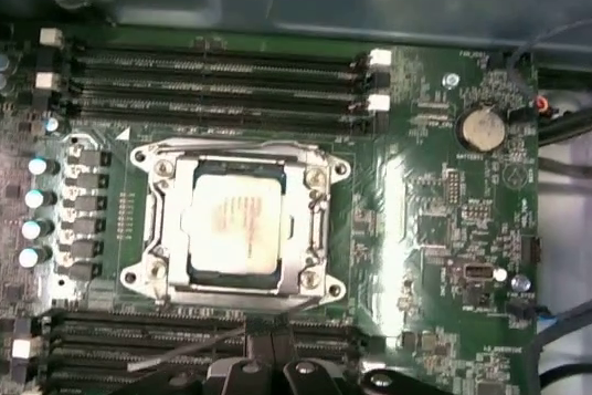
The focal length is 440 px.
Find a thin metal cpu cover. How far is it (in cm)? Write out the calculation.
Location: (181, 164)
Endpoints: (231, 308), (240, 141)
Apparent span = √((240 - 231)² + (308 - 141)²) = 167 px
Real span ≈ 7.6 cm
Distance from the camera = focal length · real span / apparent span = 440 · 7.6 / 167 = 20.0 cm
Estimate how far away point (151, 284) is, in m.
0.20
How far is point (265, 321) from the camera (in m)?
0.20
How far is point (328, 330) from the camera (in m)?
0.20
